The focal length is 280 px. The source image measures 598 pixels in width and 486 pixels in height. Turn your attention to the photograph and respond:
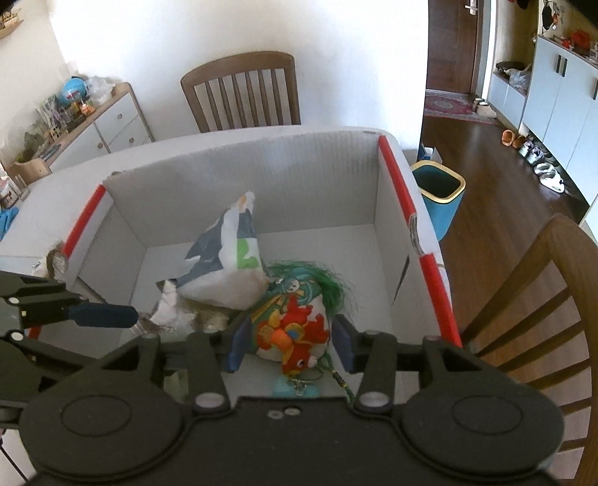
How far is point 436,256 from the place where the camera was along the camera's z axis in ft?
0.459

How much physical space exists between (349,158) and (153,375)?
214 millimetres

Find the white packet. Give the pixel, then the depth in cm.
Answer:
(224,261), 18.0 cm

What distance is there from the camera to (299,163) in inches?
9.06

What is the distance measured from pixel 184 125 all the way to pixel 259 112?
1.308 feet

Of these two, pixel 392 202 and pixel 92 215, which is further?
pixel 92 215

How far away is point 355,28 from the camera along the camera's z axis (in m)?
0.755

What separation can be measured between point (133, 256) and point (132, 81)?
1179 millimetres

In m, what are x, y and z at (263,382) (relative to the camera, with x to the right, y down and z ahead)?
(-0.023, 0.099, 0.200)

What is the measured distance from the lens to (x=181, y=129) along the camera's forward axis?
3.825 ft

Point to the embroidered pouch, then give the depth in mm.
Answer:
[292, 325], 174 mm

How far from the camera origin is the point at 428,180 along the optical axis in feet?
3.496

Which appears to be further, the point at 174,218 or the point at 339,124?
the point at 339,124

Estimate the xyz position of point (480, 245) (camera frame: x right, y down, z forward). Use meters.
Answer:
(0.895, -0.045, 1.110)

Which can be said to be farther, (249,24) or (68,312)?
(249,24)

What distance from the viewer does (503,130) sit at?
1.714 m

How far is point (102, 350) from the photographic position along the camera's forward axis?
213mm

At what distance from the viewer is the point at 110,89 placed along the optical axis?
0.892 m

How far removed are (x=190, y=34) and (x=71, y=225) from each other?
0.916 metres
